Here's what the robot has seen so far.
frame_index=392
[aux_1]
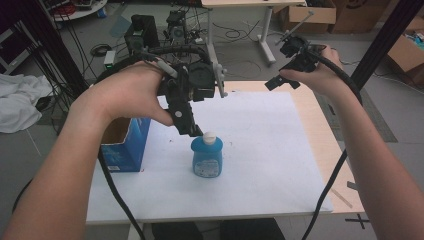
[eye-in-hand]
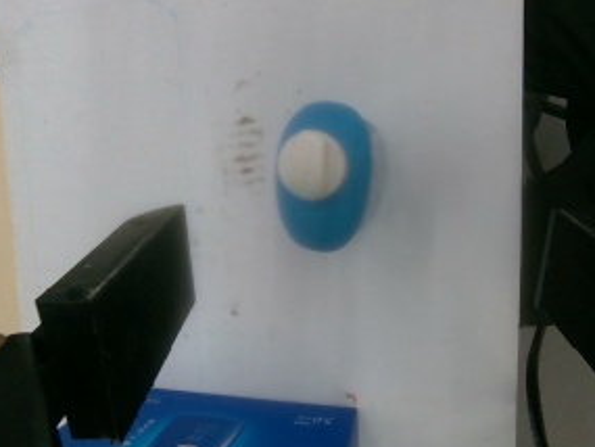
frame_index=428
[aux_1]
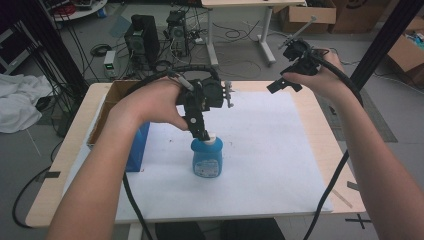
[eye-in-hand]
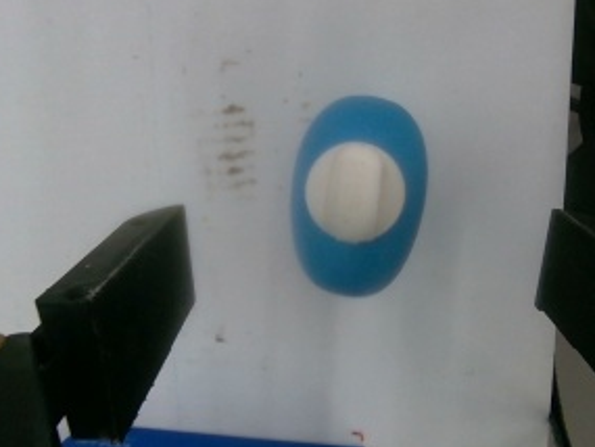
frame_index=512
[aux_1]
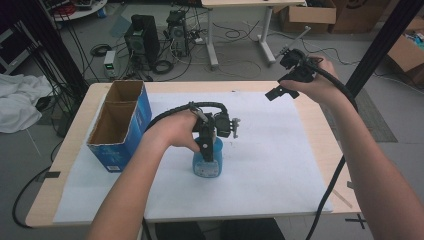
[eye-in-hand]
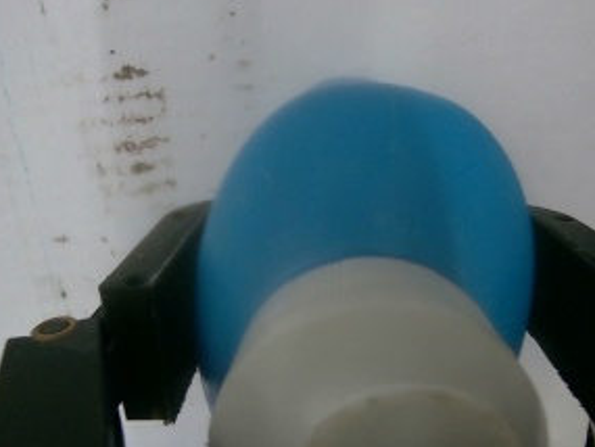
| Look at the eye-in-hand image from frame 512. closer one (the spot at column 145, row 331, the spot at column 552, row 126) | The spot at column 145, row 331. |
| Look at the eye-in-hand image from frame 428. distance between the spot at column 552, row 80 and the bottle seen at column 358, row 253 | 234 mm. |
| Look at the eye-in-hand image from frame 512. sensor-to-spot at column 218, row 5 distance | 207 mm. |
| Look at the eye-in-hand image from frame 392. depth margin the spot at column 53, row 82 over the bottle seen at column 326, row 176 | 248 mm. |
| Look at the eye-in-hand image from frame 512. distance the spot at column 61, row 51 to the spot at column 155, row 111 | 51 mm. |
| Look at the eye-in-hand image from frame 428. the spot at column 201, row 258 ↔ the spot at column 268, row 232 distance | 58 mm. |
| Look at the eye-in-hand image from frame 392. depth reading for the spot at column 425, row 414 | 409 mm. |
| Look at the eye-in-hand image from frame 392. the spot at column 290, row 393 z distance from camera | 437 mm. |
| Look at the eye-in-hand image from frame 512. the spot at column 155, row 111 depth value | 223 mm. |
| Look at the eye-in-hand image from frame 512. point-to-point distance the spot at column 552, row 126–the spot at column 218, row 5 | 167 mm. |
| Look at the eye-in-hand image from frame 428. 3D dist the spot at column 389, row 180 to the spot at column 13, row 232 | 364 mm. |
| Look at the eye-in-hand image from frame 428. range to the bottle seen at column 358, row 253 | 163 mm. |
